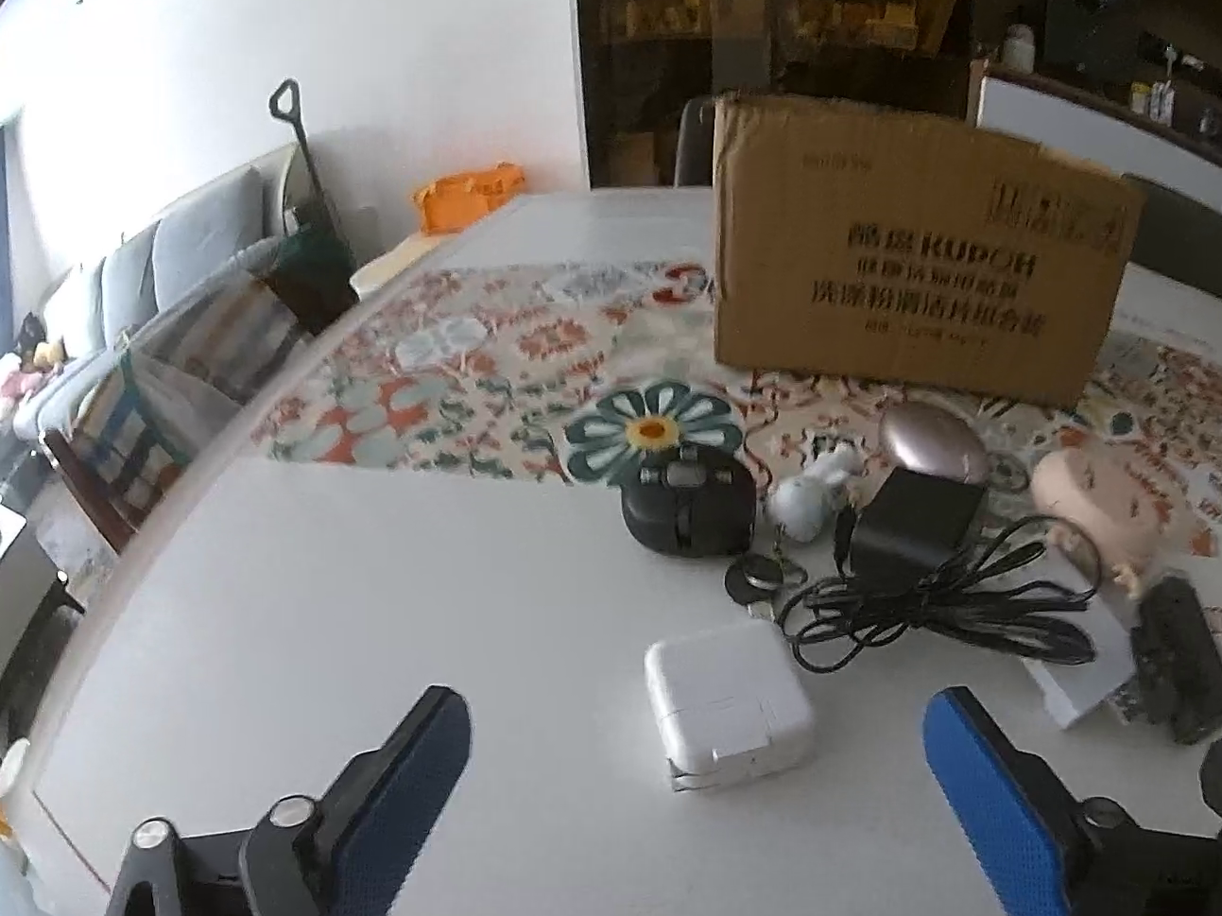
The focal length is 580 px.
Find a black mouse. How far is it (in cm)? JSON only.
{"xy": [690, 508], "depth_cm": 21.9}
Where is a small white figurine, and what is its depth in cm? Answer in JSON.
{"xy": [808, 503], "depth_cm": 22.3}
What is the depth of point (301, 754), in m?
0.17
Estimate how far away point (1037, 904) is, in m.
0.06
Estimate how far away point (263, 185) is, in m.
1.35
